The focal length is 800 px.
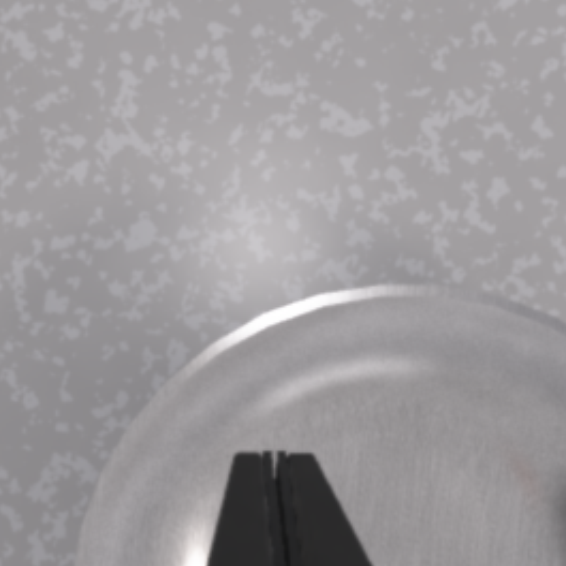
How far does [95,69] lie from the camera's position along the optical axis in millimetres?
249

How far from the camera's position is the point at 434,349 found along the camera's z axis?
254 mm

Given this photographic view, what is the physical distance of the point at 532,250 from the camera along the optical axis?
0.268 meters

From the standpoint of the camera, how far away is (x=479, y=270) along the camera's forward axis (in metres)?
0.268

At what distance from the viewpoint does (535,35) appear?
0.844 feet

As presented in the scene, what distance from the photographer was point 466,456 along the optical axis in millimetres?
273

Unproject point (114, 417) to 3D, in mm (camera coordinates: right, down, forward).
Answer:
(-56, 45, 267)

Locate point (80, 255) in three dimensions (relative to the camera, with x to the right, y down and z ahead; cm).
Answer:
(-6.6, -0.9, 25.7)

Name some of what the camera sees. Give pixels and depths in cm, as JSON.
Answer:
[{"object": "bowl", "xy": [466, 524], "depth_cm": 27.7}]

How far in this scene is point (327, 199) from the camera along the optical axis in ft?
0.855

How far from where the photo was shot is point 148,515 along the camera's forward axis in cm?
25.1
